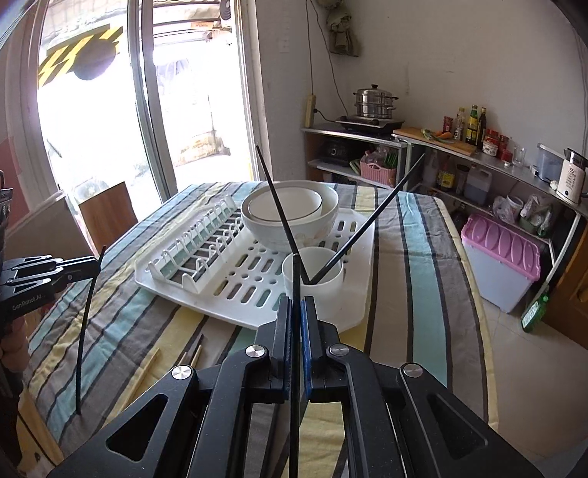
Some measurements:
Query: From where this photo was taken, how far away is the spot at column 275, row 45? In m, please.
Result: ~1.089 m
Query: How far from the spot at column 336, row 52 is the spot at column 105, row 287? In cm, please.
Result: ~191.2 cm
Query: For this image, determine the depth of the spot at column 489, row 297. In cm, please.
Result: ~96.0 cm
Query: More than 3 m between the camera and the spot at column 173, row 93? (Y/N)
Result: N
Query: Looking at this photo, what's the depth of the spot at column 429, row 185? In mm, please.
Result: ~1323 mm
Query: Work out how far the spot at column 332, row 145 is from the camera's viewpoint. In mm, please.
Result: ~1563 mm
